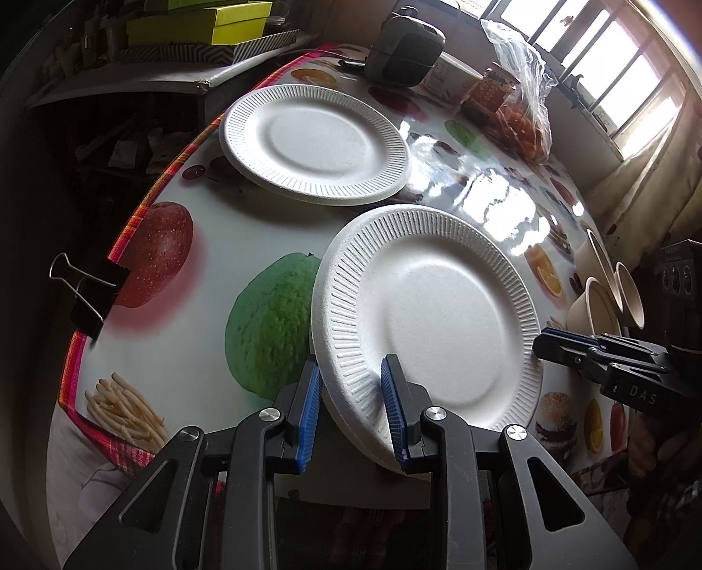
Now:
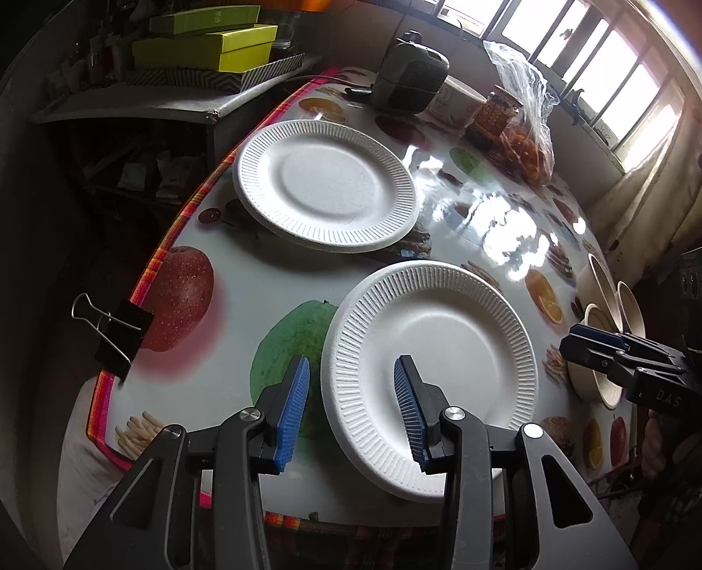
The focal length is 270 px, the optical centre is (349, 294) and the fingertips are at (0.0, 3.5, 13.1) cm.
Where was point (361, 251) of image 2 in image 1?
[350, 205]
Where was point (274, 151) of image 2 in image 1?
[263, 112]
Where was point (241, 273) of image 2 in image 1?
[222, 226]
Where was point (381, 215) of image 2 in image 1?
[372, 173]
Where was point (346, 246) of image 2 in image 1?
[333, 198]
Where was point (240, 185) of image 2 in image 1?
[225, 141]
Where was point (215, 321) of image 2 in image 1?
[192, 274]
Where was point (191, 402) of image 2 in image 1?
[161, 360]
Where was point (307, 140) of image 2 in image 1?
[297, 103]
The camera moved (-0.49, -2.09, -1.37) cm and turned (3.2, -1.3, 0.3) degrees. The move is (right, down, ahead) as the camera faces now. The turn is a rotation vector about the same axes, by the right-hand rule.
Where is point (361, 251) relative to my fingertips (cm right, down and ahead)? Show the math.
In image 1: (350, 205)
Lens distortion: too large to triangulate
Depth by eye ≈ 20.2 cm
Right of the camera = (x - centre x) × depth / focal length = (361 - 349) × 20.2 / 270 = 0.9 cm
Down from the camera = (y - centre y) × depth / focal length = (251 - 294) × 20.2 / 270 = -3.2 cm
From the fingertips = (right, down, depth) - fingertips = (0.9, -3.2, 20.2) - (0.0, 3.5, 13.1) = (0.9, -6.7, 7.1) cm
Between the fingers? no
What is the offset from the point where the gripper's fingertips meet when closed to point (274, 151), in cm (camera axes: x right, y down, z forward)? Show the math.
In image 1: (263, 112)
Lens distortion: too large to triangulate
Depth by eye ≈ 22.5 cm
Right of the camera ≈ -7.1 cm
Down from the camera ≈ -13.6 cm
From the fingertips = (right, down, depth) - fingertips = (-7.1, -13.6, 22.5) - (0.0, 3.5, 13.1) = (-7.1, -17.1, 9.4) cm
Between the fingers? no
